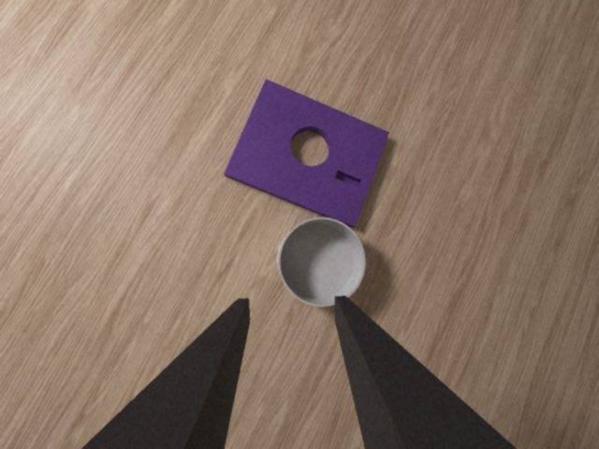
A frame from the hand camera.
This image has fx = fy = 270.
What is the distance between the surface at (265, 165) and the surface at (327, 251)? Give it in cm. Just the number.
11.6
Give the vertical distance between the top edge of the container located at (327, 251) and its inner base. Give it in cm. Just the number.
3.2
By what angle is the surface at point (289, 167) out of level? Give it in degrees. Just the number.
0
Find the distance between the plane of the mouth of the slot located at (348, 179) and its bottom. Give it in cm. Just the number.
1.0
